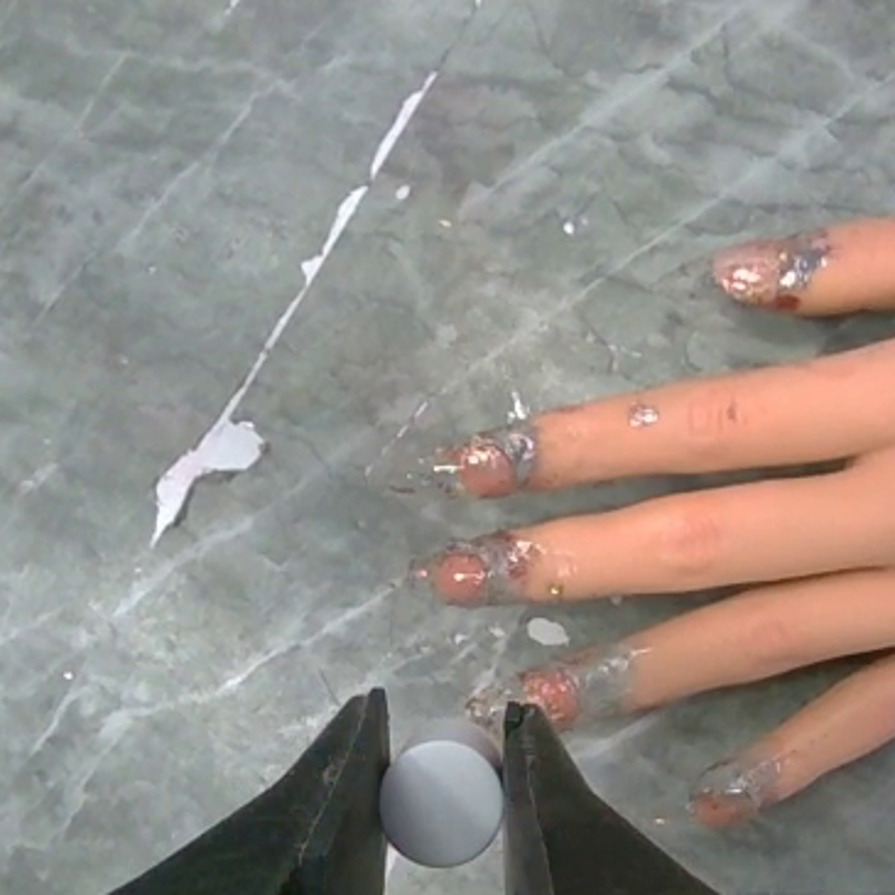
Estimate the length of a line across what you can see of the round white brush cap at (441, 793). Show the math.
Real size ≈ 1.9 cm
Opposite edges: (441, 722), (441, 866)
Apparent size = 866 - 722 = 144 px
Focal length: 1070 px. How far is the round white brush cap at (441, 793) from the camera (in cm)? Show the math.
Distance = focal length × real size / apparent size = 1070 × 1.9 / 144 = 14.1 cm
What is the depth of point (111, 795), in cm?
23.9
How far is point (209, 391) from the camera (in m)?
0.233
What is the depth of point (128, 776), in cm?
23.8
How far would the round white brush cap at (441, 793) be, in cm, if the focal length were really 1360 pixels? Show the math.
Distance = focal length × real size / apparent size = 1360 × 1.9 / 144 = 17.9 cm
